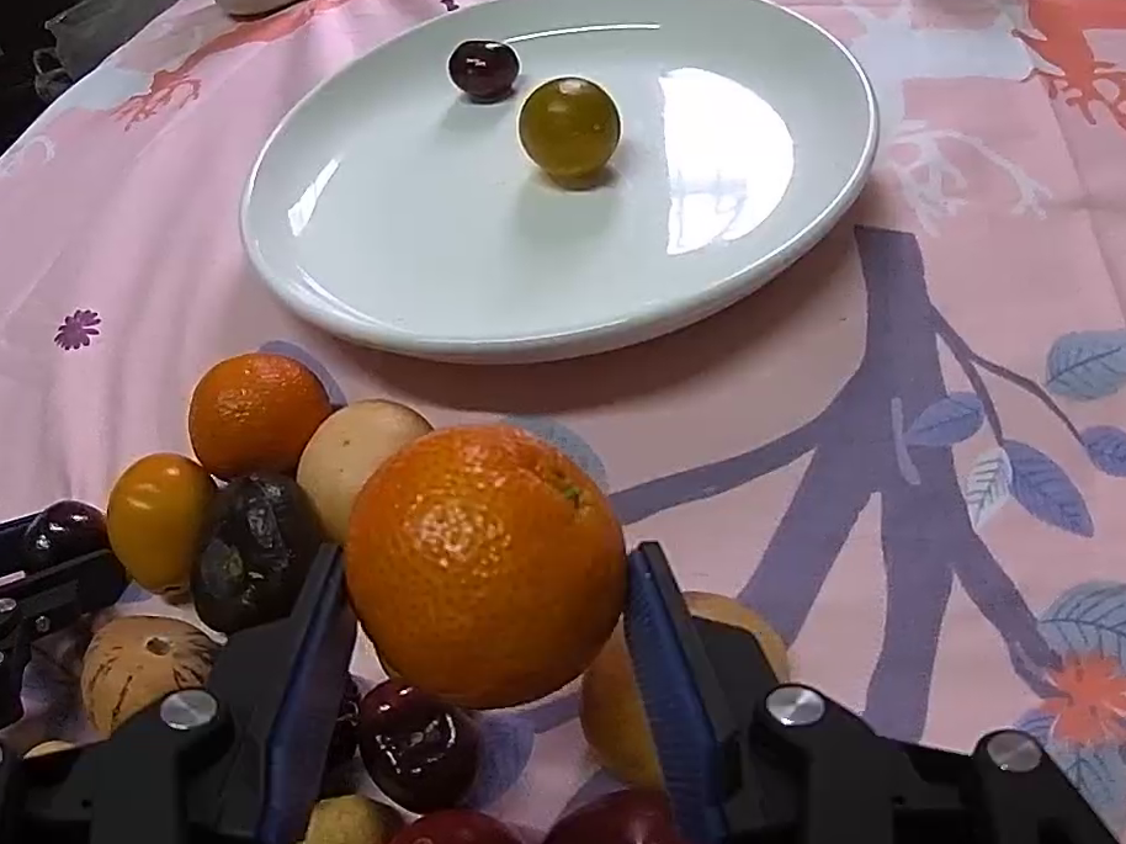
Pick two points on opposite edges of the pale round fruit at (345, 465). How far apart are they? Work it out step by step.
True size: about 3.6 cm
Endpoints: (314, 505), (395, 403)
Size in pixels = sqrt((395 - 314)^2 + (505 - 403)^2) = 130 px
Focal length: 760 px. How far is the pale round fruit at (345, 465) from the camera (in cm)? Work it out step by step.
Distance from the camera = focal length * true size / size in pixels = 760 * 3.6 / 130 = 21.0 cm
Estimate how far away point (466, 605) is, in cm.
10.0
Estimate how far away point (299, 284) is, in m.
0.265
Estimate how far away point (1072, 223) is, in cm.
21.7
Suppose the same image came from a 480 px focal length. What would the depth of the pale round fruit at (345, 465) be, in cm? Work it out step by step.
Distance from the camera = focal length * true size / size in pixels = 480 * 3.6 / 130 = 13.3 cm
